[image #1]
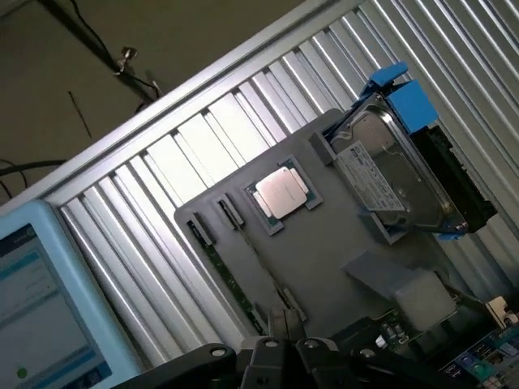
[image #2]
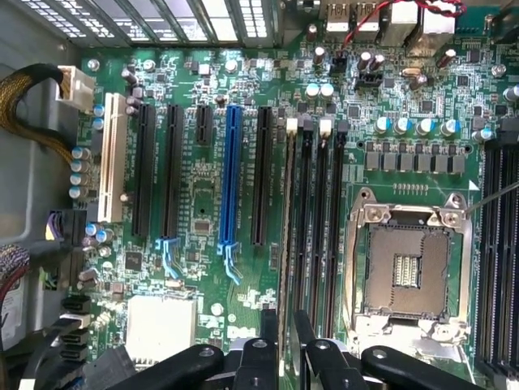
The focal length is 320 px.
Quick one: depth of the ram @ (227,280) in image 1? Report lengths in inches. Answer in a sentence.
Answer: The estimated depth of the ram @ (227,280) in image 1 from the camera is 12.1 inches.
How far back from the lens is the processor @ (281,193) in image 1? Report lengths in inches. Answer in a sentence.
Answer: The processor @ (281,193) in image 1 is at a depth of 12.5 inches.
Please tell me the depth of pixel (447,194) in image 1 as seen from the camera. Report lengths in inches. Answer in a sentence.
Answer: The camera is separated from pixel (447,194) in image 1 by 7.2 inches.
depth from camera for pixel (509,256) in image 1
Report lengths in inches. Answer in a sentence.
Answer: Seen from the camera, pixel (509,256) in image 1 lies at a depth of 13.4 inches.
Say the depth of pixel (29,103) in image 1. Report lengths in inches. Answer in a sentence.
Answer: Pixel (29,103) in image 1 is at a depth of 49.1 inches.
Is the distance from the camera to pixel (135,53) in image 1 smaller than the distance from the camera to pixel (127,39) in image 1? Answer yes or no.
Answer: yes
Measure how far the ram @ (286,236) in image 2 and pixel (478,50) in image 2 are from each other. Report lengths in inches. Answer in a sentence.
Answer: The straight-line distance between the ram @ (286,236) in image 2 and pixel (478,50) in image 2 is 6.7 inches.
